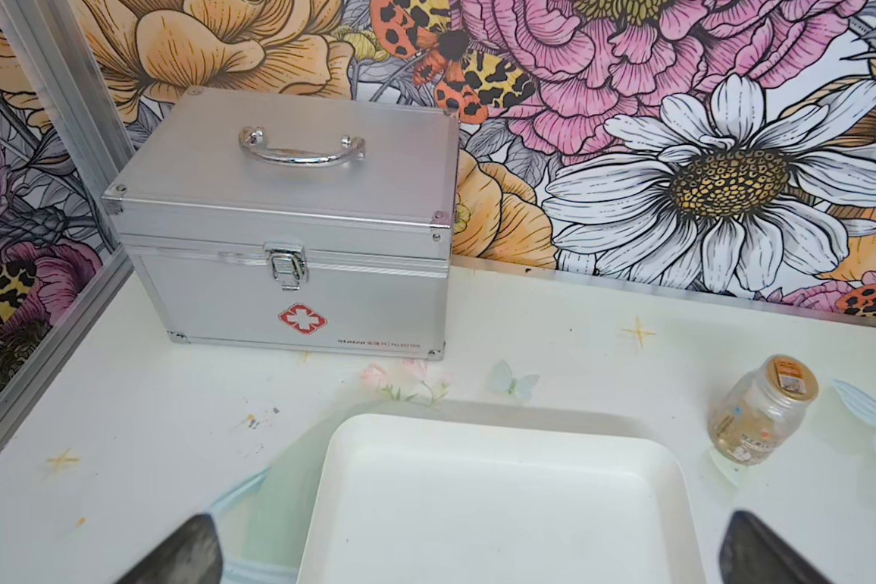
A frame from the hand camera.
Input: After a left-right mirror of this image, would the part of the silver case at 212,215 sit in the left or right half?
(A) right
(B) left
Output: A
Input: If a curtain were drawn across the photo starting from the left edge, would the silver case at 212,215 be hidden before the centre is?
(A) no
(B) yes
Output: B
